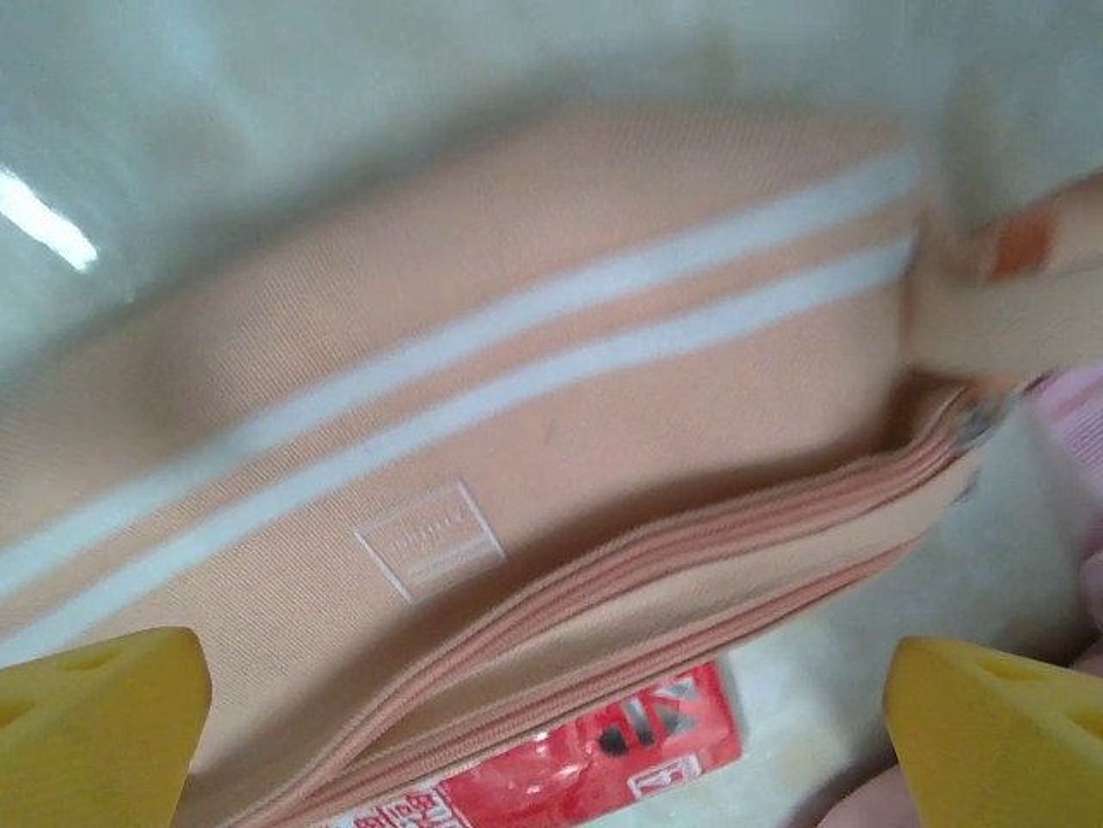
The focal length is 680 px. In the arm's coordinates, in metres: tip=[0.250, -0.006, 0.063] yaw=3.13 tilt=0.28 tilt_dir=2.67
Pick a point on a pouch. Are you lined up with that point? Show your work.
Pouch: pixel (517, 397)
Spot straight below the gripper: (487, 474)
Offset right in the picture ≈ 0.006 m
Offset up in the picture ≈ 0.016 m
Picture right, in the arm's axes = (cos(yaw), sin(yaw)) = (cos(3.13), sin(3.13)) = (-1.000, 0.012)
Picture up, in the arm's axes = (-sin(yaw), cos(yaw)) = (-0.012, -1.000)
Move = offset right × picture right + offset up × picture up = 0.006 × (-1.000, 0.012) + 0.016 × (-0.012, -1.000) = (-0.006, -0.016) m
Goal = tip + move = (0.250, -0.006) + (-0.006, -0.016) = (0.244, -0.022) m
Length of the move = √((-0.006)² + (-0.016)²) = 0.017 m
Lined up (within 0.02 m)? 0.017 < 0.02, so yes
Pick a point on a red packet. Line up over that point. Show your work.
Red packet: pixel (585, 768)
Spot straight below the gripper: (487, 474)
Offset right in the picture ≈ 0.025 m
Offset up in the picture ≈ -0.119 m
Picture right, in the arm's axes = (cos(yaw), sin(yaw)) = (cos(3.13), sin(3.13)) = (-1.000, 0.012)
Picture up, in the arm's axes = (-sin(yaw), cos(yaw)) = (-0.012, -1.000)
Move = offset right × picture right + offset up × picture up = 0.025 × (-1.000, 0.012) + (-0.119) × (-0.012, -1.000) = (-0.024, 0.119) m
Goal = tip + move = (0.250, -0.006) + (-0.024, 0.119) = (0.226, 0.113) m
Length of the move = √((-0.024)² + 0.119²) = 0.121 m
Lined up before moving (within 0.02 m)? 0.121 ≥ 0.02, so no
